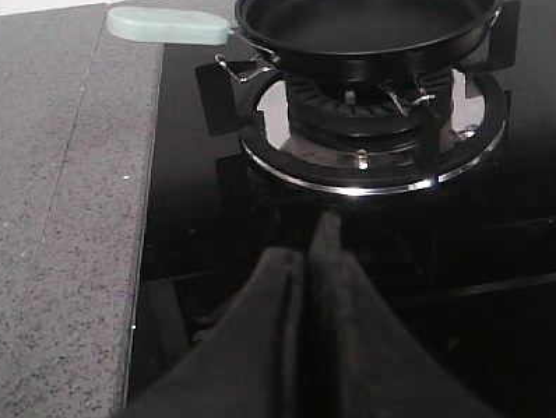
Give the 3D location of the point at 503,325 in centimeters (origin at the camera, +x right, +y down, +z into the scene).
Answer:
(10.4, 5.3, 31.9)

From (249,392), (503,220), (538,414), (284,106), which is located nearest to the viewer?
(249,392)

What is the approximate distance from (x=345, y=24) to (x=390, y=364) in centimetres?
39.2

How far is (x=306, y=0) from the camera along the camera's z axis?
0.46 meters

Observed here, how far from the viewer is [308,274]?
0.11 metres

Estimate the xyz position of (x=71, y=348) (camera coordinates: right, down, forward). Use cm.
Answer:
(-9.9, 6.6, 34.5)

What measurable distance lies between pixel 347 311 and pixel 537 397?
0.748 ft

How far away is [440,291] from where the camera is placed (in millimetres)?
339

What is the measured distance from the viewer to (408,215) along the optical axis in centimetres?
38.3

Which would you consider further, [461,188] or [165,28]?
[461,188]

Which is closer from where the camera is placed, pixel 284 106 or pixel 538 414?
pixel 538 414

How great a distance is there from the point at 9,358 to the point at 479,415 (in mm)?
317

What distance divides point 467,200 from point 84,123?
28.3cm

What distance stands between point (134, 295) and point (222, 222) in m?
0.07

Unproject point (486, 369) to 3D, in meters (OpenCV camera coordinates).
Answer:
(0.091, 0.069, 0.302)

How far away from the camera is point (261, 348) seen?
85 millimetres

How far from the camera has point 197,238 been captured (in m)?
0.39

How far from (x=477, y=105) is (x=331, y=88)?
103 mm

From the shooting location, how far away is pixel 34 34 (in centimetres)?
63.9

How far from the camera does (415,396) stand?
2.91 inches

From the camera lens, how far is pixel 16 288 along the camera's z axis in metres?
0.38

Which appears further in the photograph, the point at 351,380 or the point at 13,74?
the point at 13,74

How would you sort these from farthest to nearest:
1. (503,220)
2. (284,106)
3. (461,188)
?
(284,106) → (461,188) → (503,220)
